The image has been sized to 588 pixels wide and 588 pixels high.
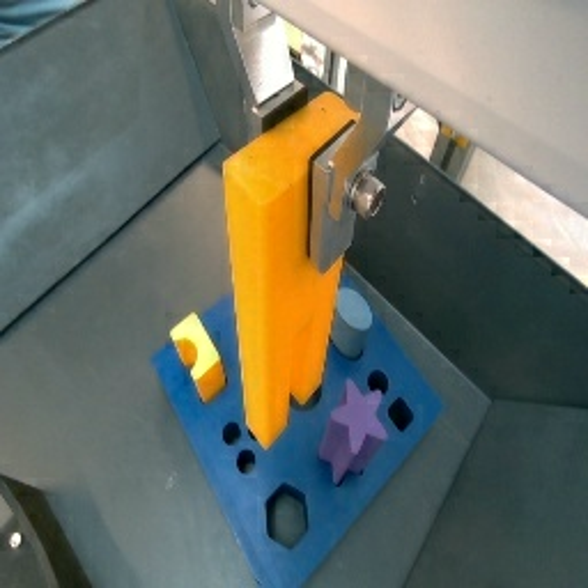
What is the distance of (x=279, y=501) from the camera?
381mm

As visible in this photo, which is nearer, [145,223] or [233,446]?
[233,446]

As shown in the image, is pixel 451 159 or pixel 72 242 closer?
pixel 451 159

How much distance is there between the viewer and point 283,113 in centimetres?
13.1

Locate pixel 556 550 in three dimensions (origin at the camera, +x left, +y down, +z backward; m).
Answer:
(-0.226, 0.161, -0.298)

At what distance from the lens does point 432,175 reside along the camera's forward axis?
1.263 feet

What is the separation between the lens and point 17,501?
0.326m

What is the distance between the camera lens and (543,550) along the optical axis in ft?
0.997

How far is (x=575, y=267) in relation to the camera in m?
0.404

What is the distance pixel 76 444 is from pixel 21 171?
27.2 cm

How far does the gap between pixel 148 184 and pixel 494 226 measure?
1.513 ft

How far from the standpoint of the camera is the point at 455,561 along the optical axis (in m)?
0.339

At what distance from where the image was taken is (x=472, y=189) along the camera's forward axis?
18.37 inches

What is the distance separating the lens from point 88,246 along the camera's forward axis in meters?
0.498

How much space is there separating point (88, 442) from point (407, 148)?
17.24 inches

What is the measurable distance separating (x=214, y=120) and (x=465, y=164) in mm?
384

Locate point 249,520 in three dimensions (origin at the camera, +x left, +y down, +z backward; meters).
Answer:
(0.036, 0.159, -0.333)

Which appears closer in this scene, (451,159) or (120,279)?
(451,159)

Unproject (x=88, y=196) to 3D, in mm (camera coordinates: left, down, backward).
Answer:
(277, -102, -496)

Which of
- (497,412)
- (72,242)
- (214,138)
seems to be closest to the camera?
(497,412)

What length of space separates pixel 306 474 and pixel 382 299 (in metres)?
0.217

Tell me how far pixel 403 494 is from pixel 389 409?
0.072 metres

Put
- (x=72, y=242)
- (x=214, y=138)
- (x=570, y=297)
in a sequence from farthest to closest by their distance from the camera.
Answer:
(x=214, y=138), (x=72, y=242), (x=570, y=297)
